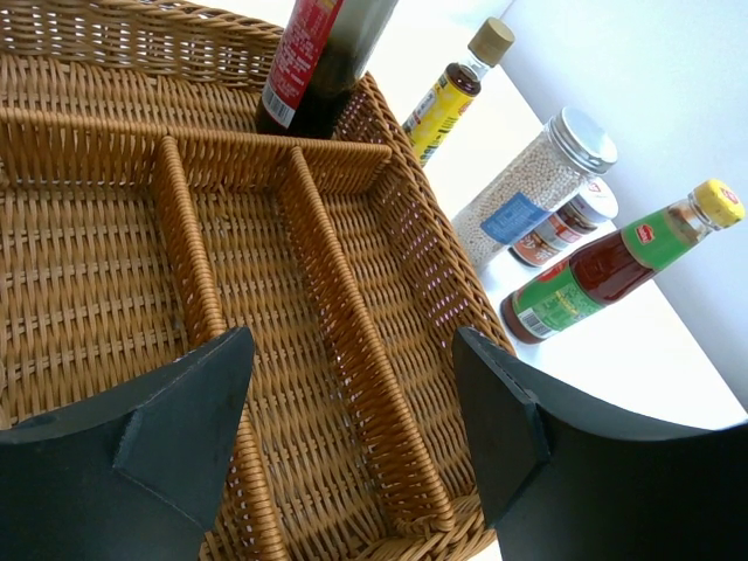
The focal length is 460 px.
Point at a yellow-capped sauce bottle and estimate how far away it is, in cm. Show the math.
Location: (448, 99)
Endpoints: (440, 77), (472, 101)
Span in the image = √((472 - 440)² + (101 - 77)²) = 40 px
True span ≈ 3.4 cm
Distance from the camera = focal length × true span / span in the image = 460 × 3.4 / 40 = 39.1 cm
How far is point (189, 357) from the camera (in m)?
0.113
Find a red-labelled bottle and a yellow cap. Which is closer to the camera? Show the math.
Red-labelled bottle: at (620, 262), depth ≈ 33.9 cm
Yellow cap: at (718, 199), depth ≈ 29.3 cm
Compare the depths: 29.3 < 33.9
Closer to the camera: yellow cap
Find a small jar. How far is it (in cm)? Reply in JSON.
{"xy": [593, 207], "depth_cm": 41.7}
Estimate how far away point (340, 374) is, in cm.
29.6
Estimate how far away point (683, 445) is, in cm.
4.2
